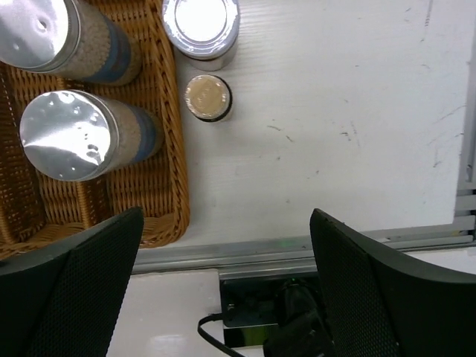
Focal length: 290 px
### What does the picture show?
A top-down view from above a scuffed white surface shows lidded jars, some of them in a brown wicker basket, with dark gripper fingers at the bottom.

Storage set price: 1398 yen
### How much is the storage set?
The storage set costs 1398 yen.

### From the tips of the fingers, how far is it to the white-lidded jar near (199,22) in millimetres? Roughly is fine. Number only.
164

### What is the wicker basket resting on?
The basket is resting on a white surface.

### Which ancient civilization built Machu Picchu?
The Inca

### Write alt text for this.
Lidded jars and a wicker basket on a worn white surface, seen from a gripper's camera.

